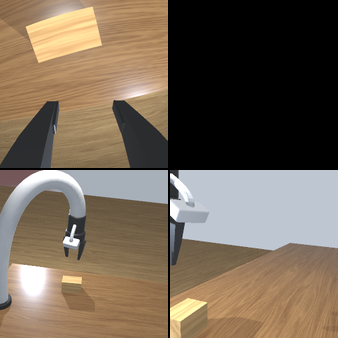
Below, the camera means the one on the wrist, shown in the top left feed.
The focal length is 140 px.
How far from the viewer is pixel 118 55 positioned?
0.797 feet

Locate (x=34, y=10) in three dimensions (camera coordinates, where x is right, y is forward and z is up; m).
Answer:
(-0.076, 0.195, 0.116)

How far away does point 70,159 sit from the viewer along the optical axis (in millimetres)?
1516

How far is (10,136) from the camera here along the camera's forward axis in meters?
1.275

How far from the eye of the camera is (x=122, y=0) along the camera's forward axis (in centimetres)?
20.1

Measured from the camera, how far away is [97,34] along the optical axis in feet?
0.565

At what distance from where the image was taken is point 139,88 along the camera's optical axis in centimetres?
27.8

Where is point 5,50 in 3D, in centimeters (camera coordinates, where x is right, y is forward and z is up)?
(-13.5, 21.7, 5.9)

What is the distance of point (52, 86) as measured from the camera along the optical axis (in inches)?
10.12

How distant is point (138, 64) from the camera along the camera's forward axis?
10.00 inches

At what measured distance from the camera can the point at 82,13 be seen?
158mm
